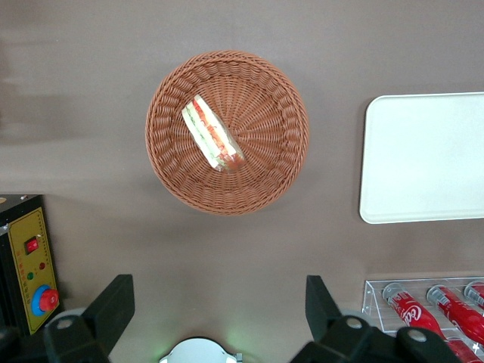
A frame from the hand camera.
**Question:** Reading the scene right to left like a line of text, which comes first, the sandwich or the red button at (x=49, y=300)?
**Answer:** the sandwich

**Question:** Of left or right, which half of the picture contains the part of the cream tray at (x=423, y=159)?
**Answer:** right

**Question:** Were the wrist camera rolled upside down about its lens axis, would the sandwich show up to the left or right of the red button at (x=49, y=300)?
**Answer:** left

